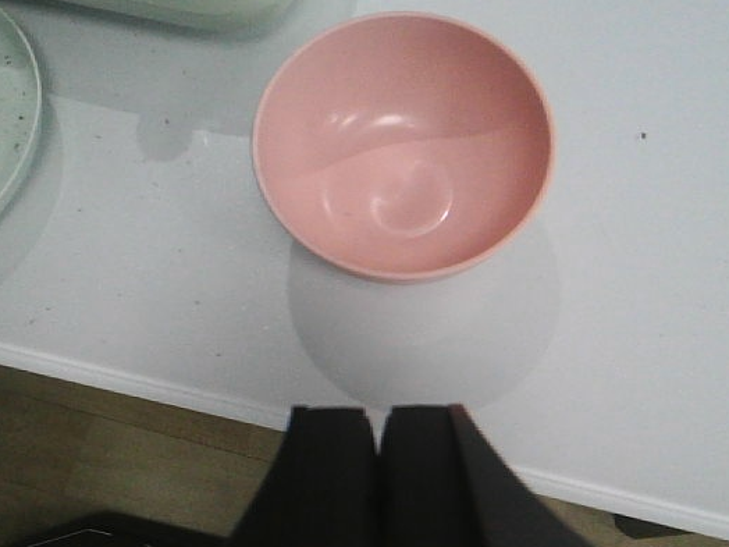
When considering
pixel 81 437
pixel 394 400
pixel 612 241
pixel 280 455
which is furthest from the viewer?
pixel 81 437

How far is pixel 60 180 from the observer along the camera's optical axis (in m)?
0.37

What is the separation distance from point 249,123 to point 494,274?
156 mm

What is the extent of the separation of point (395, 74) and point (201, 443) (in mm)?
870

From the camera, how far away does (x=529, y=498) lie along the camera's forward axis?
0.268ft

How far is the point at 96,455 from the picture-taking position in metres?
1.09

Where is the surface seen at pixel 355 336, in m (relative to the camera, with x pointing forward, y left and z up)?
(0.336, 0.004, -0.031)

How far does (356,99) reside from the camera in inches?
13.86

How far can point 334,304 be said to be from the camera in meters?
0.34

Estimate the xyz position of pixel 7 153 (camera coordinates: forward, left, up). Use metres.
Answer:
(0.365, 0.188, 0.063)

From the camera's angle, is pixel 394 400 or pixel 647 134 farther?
pixel 647 134

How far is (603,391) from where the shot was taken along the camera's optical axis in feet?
1.06

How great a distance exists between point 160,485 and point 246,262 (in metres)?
0.83

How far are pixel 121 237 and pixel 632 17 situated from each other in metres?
0.31

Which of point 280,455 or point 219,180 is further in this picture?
point 219,180

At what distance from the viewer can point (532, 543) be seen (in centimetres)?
7.4

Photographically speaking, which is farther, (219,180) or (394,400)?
(219,180)

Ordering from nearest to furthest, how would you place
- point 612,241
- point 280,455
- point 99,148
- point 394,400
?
point 280,455, point 394,400, point 612,241, point 99,148

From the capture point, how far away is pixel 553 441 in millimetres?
318

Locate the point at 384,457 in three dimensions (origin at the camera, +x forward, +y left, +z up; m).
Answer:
(0.097, -0.003, -0.026)

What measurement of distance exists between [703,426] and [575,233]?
10.8 centimetres

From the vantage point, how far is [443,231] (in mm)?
340

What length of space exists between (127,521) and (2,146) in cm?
82.9
